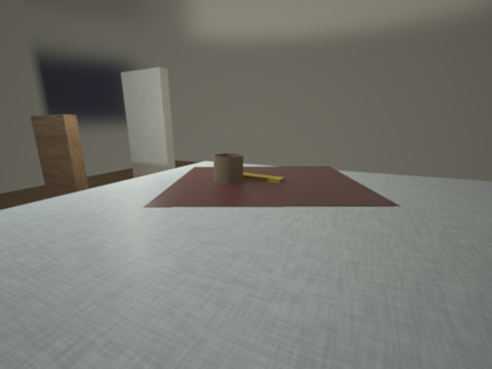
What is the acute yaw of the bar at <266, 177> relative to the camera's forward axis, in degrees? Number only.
57

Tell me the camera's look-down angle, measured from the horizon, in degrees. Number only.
14

